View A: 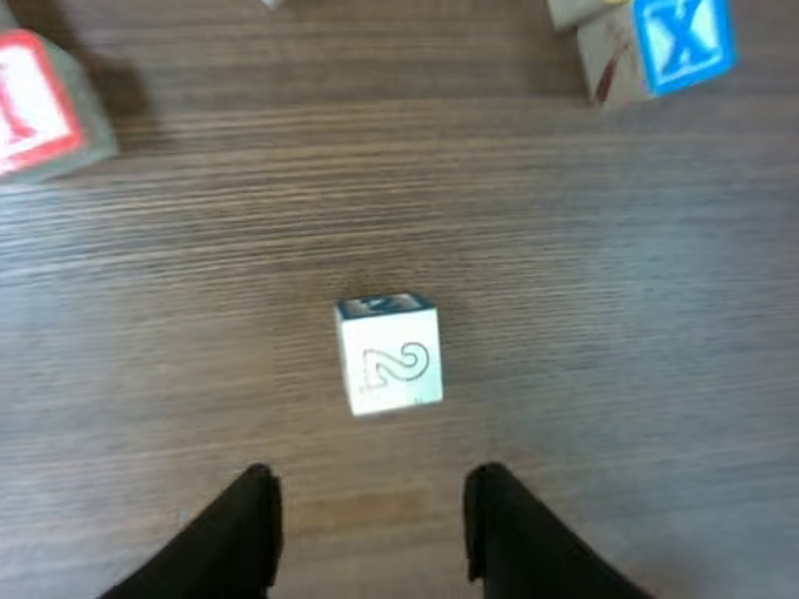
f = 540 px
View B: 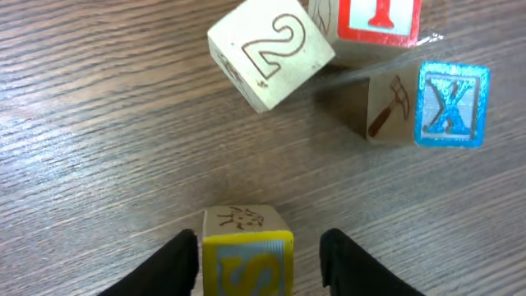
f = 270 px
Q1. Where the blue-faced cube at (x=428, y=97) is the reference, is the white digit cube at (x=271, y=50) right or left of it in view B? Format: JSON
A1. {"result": "left"}

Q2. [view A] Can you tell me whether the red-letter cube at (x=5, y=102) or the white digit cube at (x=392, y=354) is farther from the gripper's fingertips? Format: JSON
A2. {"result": "red-letter cube"}

